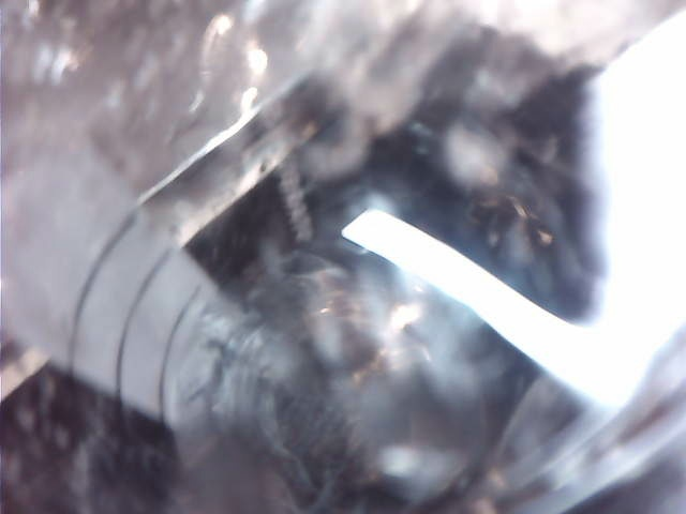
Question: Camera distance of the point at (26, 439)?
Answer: Approx. 13.8 centimeters.

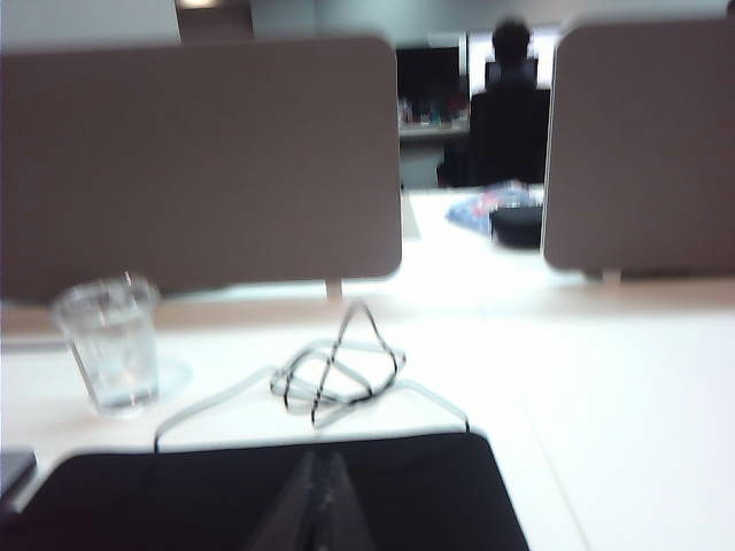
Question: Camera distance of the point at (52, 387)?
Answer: Approx. 56.4 centimeters.

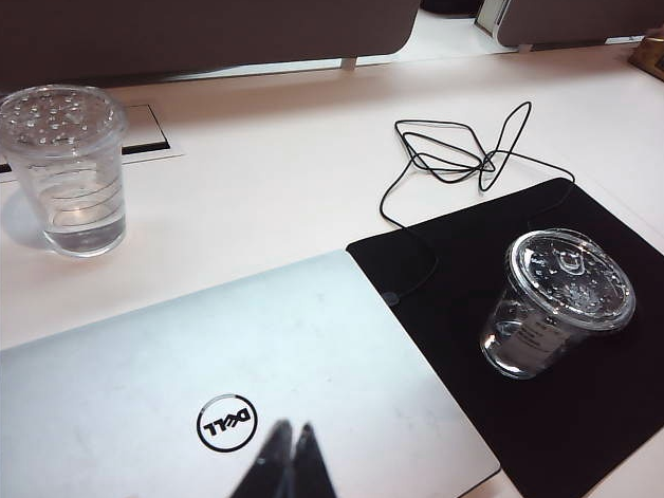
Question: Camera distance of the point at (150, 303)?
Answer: Approx. 41.3 centimeters.

